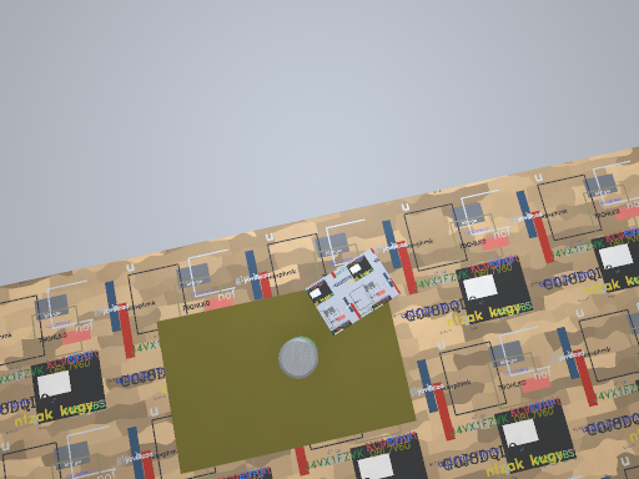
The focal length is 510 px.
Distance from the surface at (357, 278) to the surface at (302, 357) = 18.6 cm
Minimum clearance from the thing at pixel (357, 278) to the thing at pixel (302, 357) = 3.1 cm
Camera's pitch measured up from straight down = 10 degrees
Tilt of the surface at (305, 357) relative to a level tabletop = 0 degrees
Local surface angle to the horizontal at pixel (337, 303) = 0 degrees
